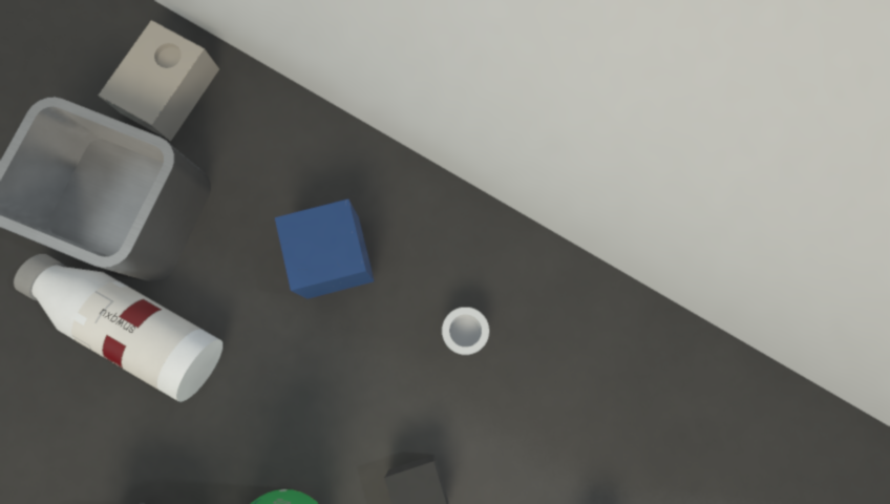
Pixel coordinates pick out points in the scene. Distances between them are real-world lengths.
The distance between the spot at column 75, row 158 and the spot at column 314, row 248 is 0.206 m.
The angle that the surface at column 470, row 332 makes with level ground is 0°.
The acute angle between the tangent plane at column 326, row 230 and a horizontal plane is 0°.
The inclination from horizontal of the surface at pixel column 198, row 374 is 90°.
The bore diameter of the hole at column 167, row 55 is 0.020 m.
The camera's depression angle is 79°.
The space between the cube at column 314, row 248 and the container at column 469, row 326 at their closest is 0.060 m.
